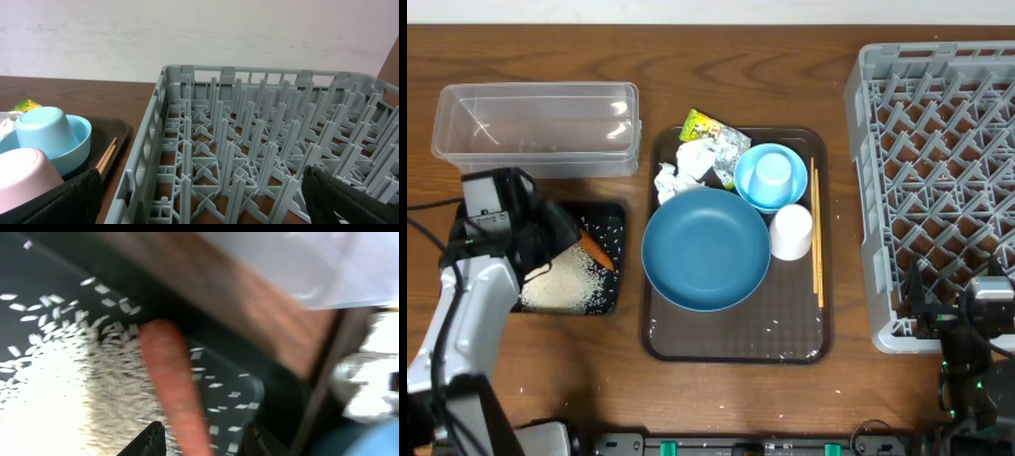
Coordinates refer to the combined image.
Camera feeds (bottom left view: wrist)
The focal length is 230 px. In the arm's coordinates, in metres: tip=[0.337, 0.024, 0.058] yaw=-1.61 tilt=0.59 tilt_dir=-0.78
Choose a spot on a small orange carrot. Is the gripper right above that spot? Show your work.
Small orange carrot: pixel (177, 393)
Spot straight below the gripper: (171, 406)
Error right in the image ≈ 0.003 m
Error up in the image ≈ 0.008 m
Image right, in the arm's axes = (cos(yaw), sin(yaw)) = (cos(-1.61), sin(-1.61)) = (-0.039, -0.999)
Image up, in the arm's axes = (-sin(yaw), cos(yaw)) = (0.999, -0.039)
Move = error right × image right + error up × image up = 0.003 × (-0.039, -0.999) + 0.008 × (0.999, -0.039) = (0.008, -0.003) m
Target = tip + move = (0.337, 0.024) + (0.008, -0.003) = (0.345, 0.021) m
Length of the move = √(0.008² + (-0.003)²) = 0.009 m
Lined up (within 0.02 m)? 0.009 < 0.02, so yes
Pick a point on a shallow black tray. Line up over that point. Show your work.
Shallow black tray: pixel (247, 385)
Spot straight below the gripper: (171, 406)
Error right in the image ≈ 0.070 m
Error up in the image ≈ 0.004 m
Image right, in the arm's axes = (cos(yaw), sin(yaw)) = (cos(-1.61), sin(-1.61)) = (-0.039, -0.999)
Image up, in the arm's axes = (-sin(yaw), cos(yaw)) = (0.999, -0.039)
Move = error right × image right + error up × image up = 0.070 × (-0.039, -0.999) + 0.004 × (0.999, -0.039) = (0.001, -0.070) m
Target = tip + move = (0.337, 0.024) + (0.001, -0.070) = (0.338, -0.046) m
Length of the move = √(0.001² + (-0.070)²) = 0.070 m
Lined up before moving (within 0.02 m)? 0.070 ≥ 0.02, so no
